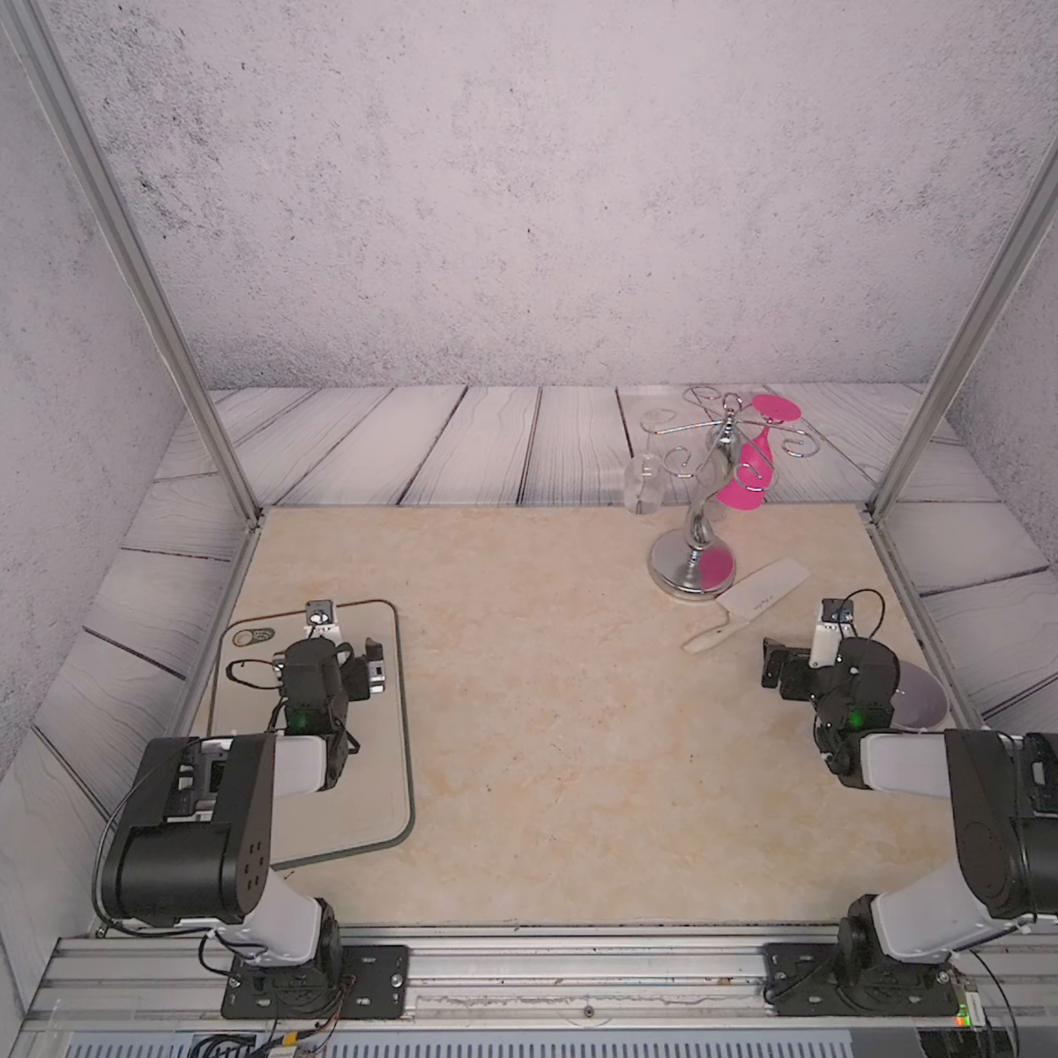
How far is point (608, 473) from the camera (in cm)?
121.4
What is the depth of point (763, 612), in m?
1.079
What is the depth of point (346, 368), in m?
1.061
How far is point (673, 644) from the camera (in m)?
1.046
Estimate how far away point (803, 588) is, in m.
1.117
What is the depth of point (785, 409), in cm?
100.3
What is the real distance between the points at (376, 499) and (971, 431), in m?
1.008
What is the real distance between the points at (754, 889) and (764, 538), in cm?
60.0
